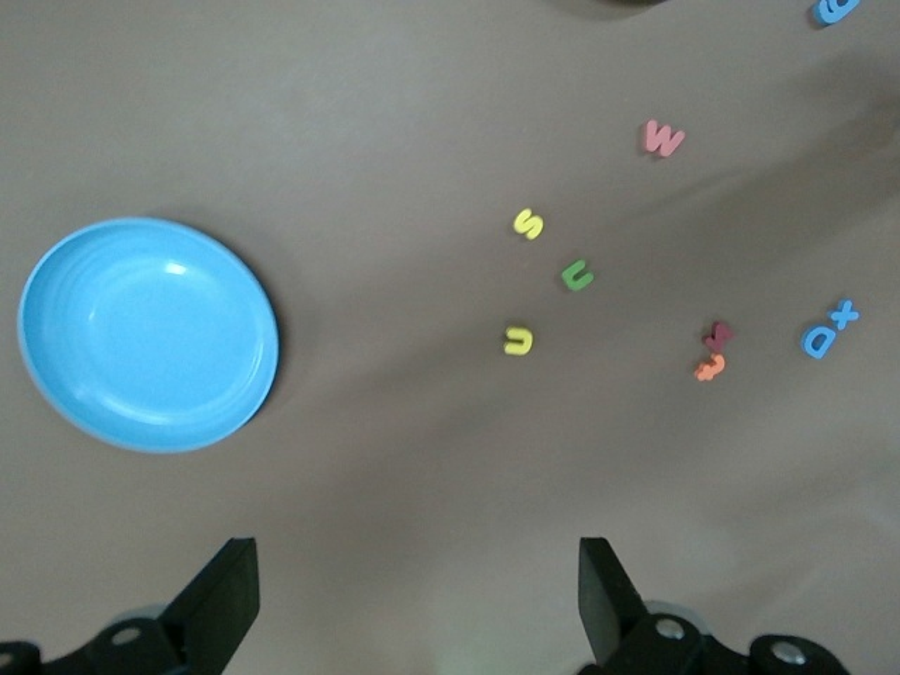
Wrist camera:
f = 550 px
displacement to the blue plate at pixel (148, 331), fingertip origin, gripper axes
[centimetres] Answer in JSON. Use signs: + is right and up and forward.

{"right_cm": -24.9, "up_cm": 4.7, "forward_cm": 29.9}

